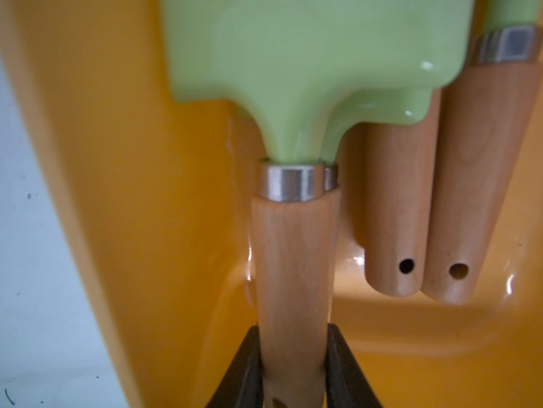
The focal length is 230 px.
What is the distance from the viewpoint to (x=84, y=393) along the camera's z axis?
0.19m

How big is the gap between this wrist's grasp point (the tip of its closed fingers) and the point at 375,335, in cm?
7.4

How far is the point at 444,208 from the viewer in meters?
0.09

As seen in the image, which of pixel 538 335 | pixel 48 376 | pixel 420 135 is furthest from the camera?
pixel 48 376

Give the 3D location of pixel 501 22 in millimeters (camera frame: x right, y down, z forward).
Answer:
(71, -53, 66)

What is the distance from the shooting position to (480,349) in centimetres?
12.6

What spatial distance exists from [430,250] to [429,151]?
0.137 feet

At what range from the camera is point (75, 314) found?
0.523 ft

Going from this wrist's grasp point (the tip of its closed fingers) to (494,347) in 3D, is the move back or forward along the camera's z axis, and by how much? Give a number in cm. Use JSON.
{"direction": "forward", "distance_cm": 2.8}

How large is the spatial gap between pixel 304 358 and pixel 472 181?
84 mm

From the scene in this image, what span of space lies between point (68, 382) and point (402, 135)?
27.8 centimetres

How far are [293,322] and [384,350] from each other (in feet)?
0.34

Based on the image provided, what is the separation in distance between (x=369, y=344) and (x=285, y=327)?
98 millimetres

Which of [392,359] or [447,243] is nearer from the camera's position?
[447,243]

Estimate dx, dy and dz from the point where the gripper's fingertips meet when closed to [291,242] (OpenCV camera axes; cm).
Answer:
(-0.1, -4.1, -3.3)

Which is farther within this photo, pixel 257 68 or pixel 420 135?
pixel 420 135

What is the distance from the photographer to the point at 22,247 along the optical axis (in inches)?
5.71

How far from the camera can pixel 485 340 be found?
126mm

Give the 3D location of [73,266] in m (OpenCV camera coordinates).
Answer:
(-0.117, 0.035, 0.144)

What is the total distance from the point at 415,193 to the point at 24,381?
308 millimetres

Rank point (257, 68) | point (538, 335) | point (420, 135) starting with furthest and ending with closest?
point (538, 335), point (420, 135), point (257, 68)

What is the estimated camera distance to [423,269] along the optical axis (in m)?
0.10

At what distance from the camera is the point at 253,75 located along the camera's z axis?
0.05 meters

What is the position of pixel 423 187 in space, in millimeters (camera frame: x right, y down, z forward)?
(57, -6, 82)

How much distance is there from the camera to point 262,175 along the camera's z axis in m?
0.06

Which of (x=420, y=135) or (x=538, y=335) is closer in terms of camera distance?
(x=420, y=135)

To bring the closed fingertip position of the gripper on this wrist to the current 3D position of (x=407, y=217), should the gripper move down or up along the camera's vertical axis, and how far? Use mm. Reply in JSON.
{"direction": "up", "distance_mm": 46}
